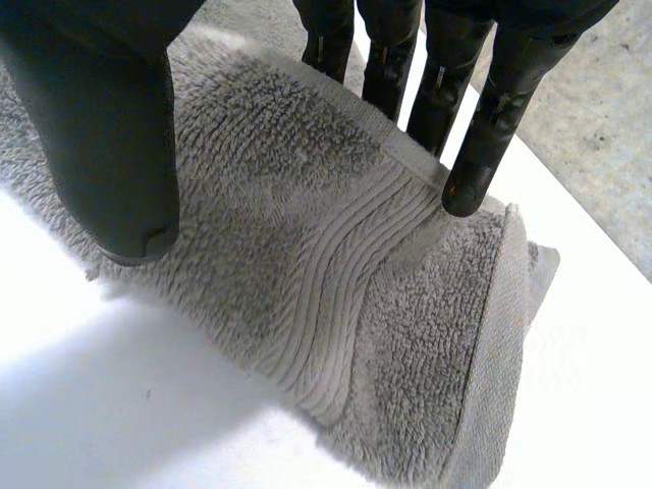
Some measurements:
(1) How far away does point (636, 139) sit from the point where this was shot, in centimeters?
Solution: 53.8 centimeters
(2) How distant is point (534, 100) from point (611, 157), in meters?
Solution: 0.138 meters
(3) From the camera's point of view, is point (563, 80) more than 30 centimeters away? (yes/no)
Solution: yes
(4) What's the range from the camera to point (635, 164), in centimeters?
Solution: 54.4 centimeters
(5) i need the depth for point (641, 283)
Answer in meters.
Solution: 0.529 meters
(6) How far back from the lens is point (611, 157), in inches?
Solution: 22.0 inches
